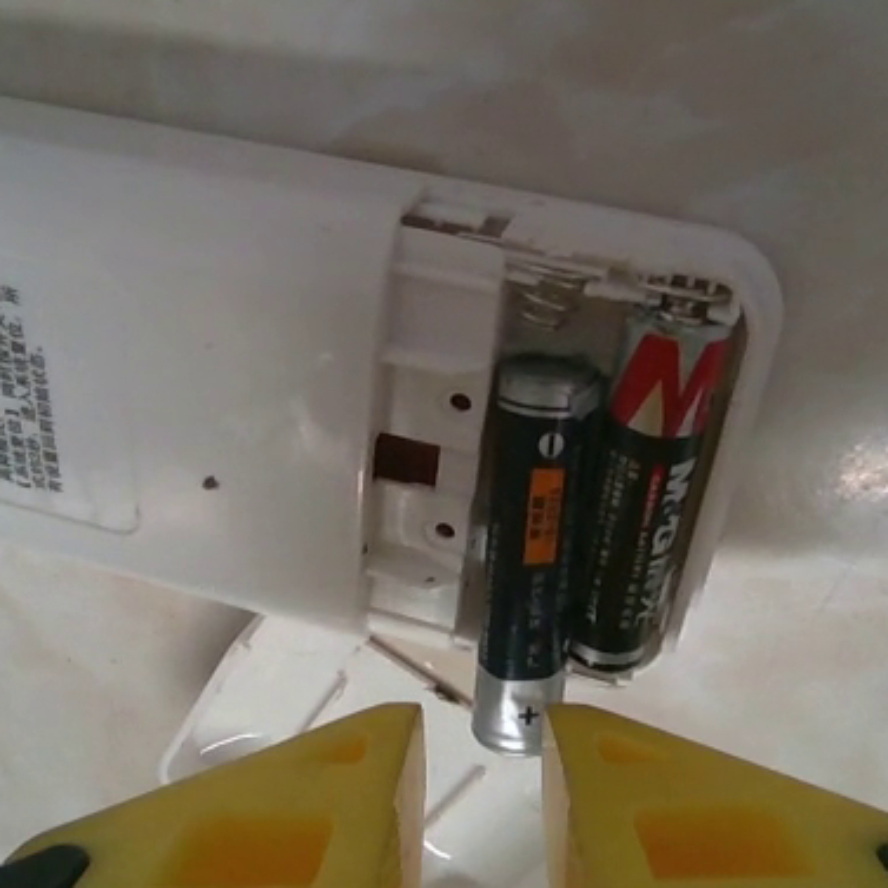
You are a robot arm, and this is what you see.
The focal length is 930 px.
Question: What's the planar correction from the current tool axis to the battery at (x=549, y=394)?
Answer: 6mm to the right / 35mm up.

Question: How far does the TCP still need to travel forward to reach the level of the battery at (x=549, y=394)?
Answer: 10mm.

